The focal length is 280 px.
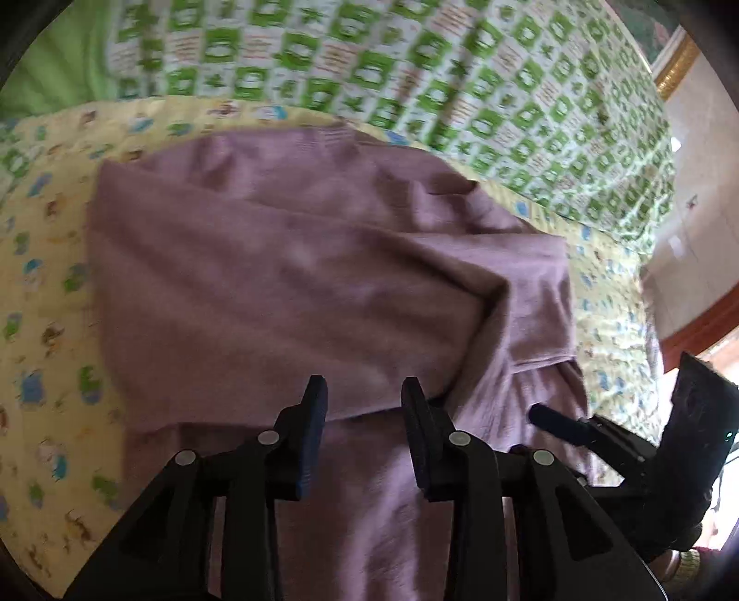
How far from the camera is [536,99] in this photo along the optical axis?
276mm

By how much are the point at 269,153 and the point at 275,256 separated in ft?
0.308

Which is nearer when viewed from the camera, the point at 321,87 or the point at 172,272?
the point at 172,272

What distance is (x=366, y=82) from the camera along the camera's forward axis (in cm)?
28.0

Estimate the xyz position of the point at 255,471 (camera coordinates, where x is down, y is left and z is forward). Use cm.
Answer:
(4.1, 2.8, 6.0)

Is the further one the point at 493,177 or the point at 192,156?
the point at 493,177

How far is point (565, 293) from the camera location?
0.335 m

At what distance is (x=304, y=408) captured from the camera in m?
0.089

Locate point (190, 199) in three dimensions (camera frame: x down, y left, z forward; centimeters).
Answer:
(-7.7, 12.1, 16.1)

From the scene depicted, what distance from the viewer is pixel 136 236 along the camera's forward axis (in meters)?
0.143

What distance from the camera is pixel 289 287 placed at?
173mm

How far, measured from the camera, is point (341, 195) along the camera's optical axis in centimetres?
21.2

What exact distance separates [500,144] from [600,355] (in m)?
0.416

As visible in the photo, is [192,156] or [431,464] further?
[192,156]

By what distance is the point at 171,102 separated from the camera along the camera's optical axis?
230 millimetres

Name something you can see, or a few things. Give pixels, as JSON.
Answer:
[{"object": "pale tiled wall", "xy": [693, 241]}, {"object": "yellow blanket", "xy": [46, 333]}, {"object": "quilt", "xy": [462, 69]}]

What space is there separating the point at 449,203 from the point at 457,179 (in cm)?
3.8

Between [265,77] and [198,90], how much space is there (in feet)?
0.304
